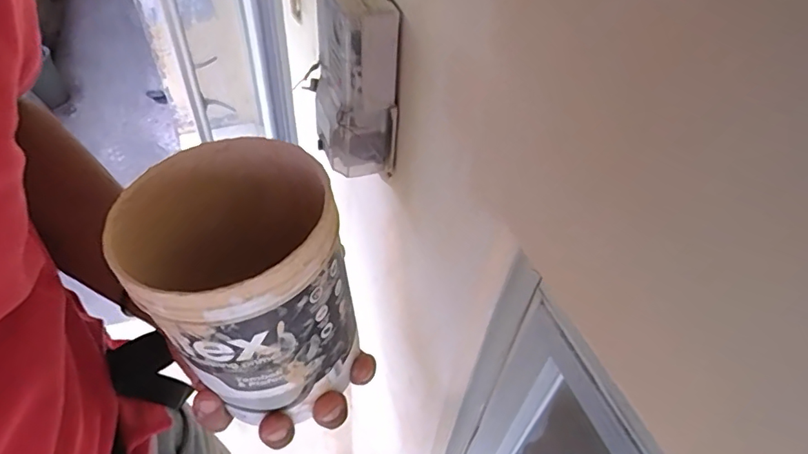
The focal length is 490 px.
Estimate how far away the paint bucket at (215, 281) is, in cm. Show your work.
Edges: (245, 136), (247, 423)
Physical size ≈ 16.1 cm
Apparent size = √((247 − 245)² + (423 − 136)²) = 287 px
Distance = focal length × physical size ÷ apparent size = 490 × 16.1 ÷ 287 = 27.5 cm
